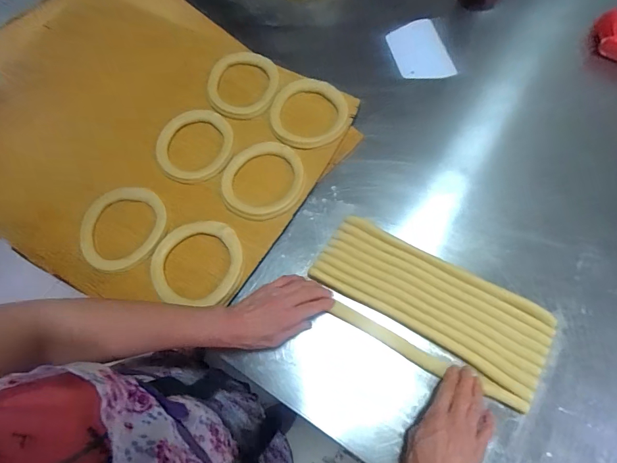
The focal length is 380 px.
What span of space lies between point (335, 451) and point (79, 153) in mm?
1117

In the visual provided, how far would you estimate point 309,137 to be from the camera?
679 mm

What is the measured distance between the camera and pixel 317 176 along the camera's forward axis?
0.664 m

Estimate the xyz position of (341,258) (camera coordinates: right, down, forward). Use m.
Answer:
(0.052, 0.043, 0.585)

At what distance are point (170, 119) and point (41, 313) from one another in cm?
47.4

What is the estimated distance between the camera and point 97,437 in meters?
0.260

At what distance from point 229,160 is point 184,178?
87 millimetres

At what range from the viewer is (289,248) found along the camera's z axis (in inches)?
24.35

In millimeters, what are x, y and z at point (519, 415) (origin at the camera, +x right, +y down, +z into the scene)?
(285, 250, 508)

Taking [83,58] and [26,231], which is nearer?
[26,231]

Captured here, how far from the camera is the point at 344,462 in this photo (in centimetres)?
119.7

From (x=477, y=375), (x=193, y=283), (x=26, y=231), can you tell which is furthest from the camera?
(x=26, y=231)

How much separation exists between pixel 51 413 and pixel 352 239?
429mm

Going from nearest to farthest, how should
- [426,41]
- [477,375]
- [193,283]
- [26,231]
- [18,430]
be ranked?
1. [18,430]
2. [477,375]
3. [193,283]
4. [26,231]
5. [426,41]

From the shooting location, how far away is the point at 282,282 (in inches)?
21.19

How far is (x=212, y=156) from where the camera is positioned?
681 millimetres

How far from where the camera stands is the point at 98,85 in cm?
76.2

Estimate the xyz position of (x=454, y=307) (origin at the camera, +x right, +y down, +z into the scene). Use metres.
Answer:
(0.213, 0.111, 0.546)

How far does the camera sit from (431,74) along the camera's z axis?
0.740m

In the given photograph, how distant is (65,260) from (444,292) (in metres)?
0.624

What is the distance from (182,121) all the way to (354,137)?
32.8 cm

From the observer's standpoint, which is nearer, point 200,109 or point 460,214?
point 460,214

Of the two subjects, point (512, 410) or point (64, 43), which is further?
point (64, 43)
